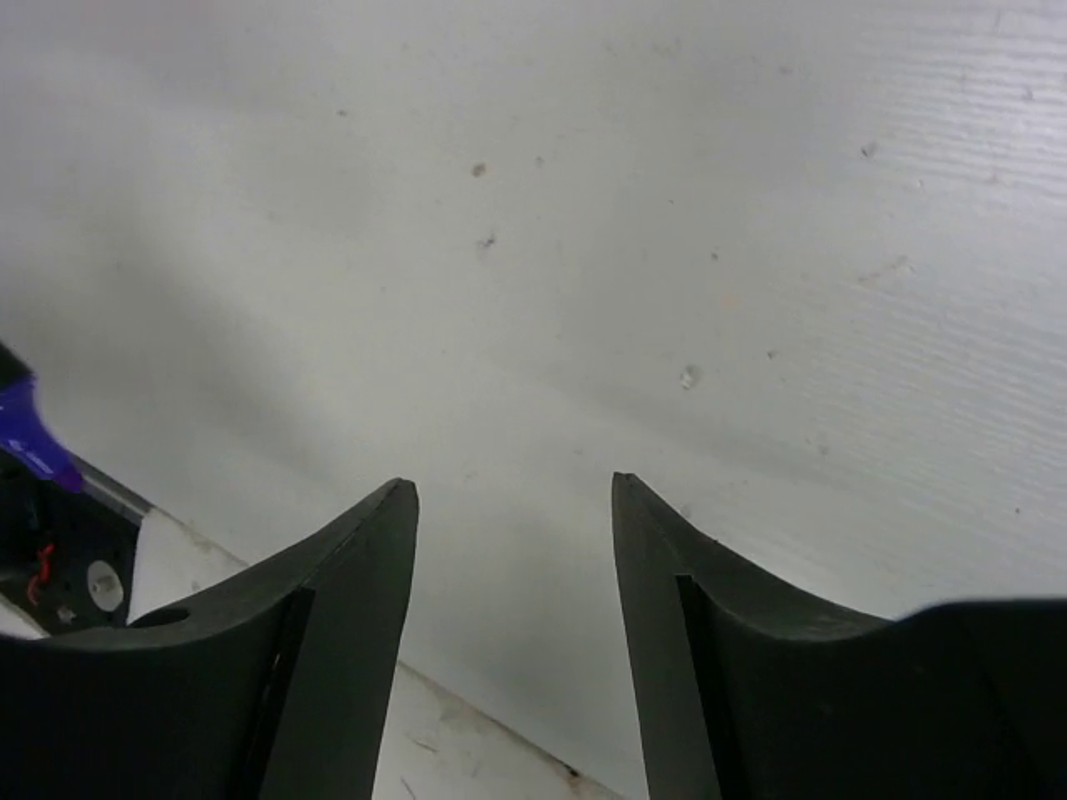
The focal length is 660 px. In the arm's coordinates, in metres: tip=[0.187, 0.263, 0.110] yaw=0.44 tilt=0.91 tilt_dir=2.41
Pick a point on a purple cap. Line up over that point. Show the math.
Purple cap: pixel (27, 440)
Where the gripper would land: (638, 445)
Error right in the picture ≈ -0.098 m
Error up in the picture ≈ 0.013 m
Picture right, in the arm's axes = (cos(yaw), sin(yaw)) = (cos(0.44), sin(0.44)) = (0.905, 0.426)
Picture up, in the arm's axes = (-sin(yaw), cos(yaw)) = (-0.426, 0.905)
Move = error right × picture right + error up × picture up = -0.098 × (0.905, 0.426) + 0.013 × (-0.426, 0.905) = (-0.094, -0.030) m
Target = tip + move = (0.187, 0.263) + (-0.094, -0.030) = (0.093, 0.233) m
Length of the move = √((-0.094)² + (-0.030)²) = 0.099 m
Lined up before the move (within 0.02 m)? 0.099 ≥ 0.02, so no
